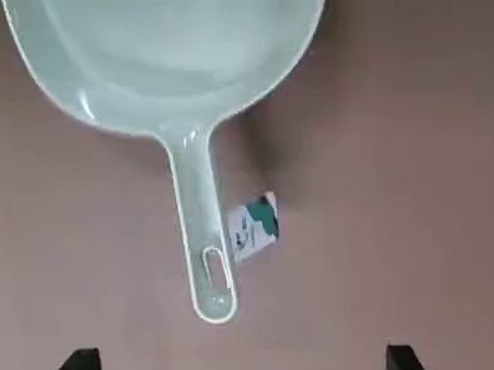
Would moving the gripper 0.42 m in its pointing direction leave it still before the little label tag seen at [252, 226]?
no
